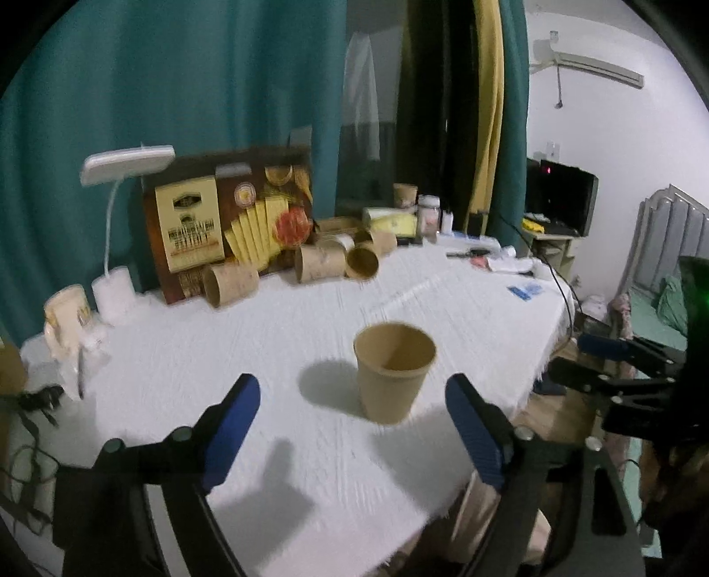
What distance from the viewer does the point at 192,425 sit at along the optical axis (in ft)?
0.737

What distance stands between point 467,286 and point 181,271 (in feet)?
1.844

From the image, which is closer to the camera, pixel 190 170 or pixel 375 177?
pixel 190 170

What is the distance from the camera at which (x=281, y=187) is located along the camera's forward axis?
496 mm

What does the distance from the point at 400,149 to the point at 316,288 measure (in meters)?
1.158

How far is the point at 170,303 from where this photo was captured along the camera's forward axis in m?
0.430

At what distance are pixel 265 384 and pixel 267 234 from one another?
0.321 m

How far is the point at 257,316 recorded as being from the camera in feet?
1.370

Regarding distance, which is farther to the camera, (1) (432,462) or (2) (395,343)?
(2) (395,343)

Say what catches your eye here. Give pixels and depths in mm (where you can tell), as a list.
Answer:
- white tabletop (248, 338): 367 mm
- paper cup (393, 371)

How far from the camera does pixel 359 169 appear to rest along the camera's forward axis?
147.0 cm

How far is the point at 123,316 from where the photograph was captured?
0.368 meters

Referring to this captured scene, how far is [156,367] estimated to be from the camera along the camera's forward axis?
29.0 cm

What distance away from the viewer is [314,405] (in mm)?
271

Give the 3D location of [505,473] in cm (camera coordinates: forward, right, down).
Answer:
(5.8, 4.5, 5.4)

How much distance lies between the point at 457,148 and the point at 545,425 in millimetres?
1382

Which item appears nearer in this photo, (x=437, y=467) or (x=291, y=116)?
(x=437, y=467)

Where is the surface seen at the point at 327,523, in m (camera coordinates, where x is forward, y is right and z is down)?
(0.155, -0.021, 0.185)
